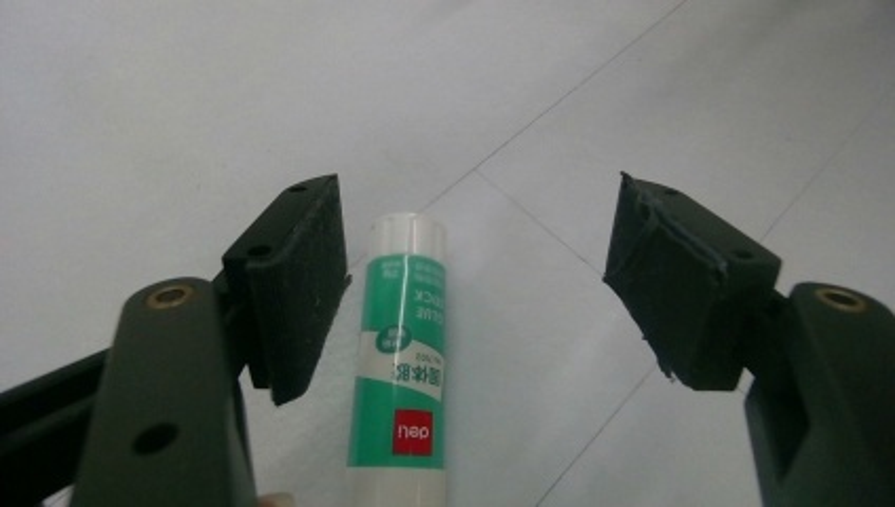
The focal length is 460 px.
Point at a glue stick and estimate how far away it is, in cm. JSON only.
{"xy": [395, 448], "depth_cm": 11.0}
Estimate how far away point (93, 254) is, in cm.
16.3
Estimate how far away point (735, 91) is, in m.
0.191
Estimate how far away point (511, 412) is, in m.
0.136
